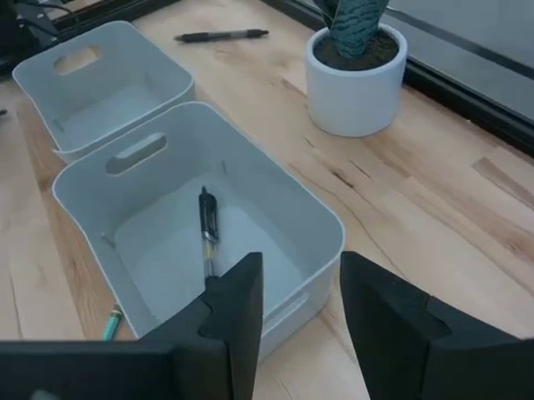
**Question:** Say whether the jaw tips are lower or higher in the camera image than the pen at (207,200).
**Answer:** lower

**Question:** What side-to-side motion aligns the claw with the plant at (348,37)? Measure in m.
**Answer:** 0.059 to the right

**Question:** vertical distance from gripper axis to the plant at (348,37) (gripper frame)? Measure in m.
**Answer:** 0.080 up

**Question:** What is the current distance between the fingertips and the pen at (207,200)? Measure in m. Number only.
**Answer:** 0.229

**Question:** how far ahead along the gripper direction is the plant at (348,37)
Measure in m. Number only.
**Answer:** 0.244

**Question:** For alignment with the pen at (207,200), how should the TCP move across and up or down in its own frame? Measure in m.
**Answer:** 0.065 to the left, 0.058 down

